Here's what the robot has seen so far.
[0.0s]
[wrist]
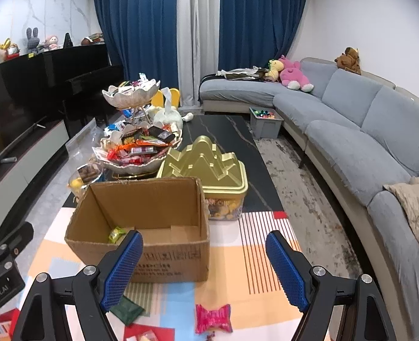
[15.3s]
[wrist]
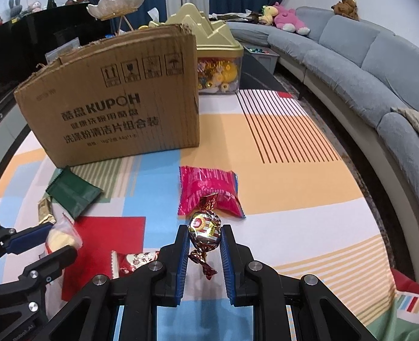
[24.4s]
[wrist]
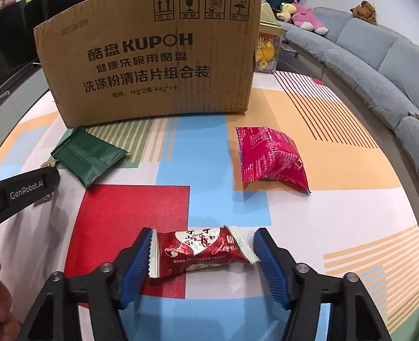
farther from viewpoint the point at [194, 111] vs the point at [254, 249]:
The point at [194, 111]
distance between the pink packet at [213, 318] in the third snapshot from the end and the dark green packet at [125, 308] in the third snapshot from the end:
167 mm
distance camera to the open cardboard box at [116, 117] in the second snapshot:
192 mm
